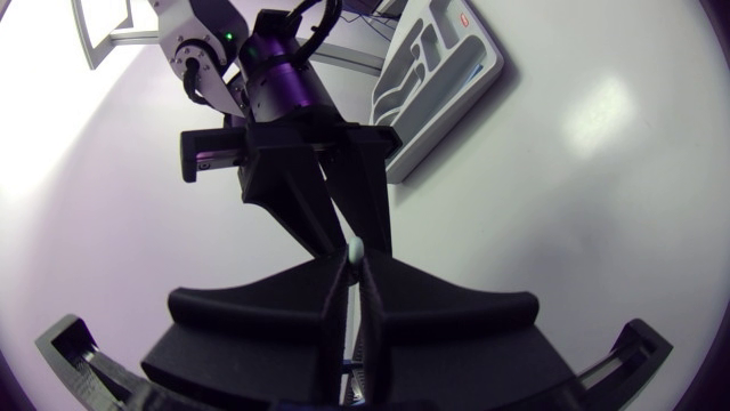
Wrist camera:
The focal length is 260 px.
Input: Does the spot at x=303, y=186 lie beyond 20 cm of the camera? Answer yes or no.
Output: No.
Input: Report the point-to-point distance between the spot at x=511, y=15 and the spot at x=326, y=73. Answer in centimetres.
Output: 93.9 cm.
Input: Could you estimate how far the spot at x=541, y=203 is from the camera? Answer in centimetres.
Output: 19.3 cm.
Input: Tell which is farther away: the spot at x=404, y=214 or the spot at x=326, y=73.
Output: The spot at x=326, y=73.
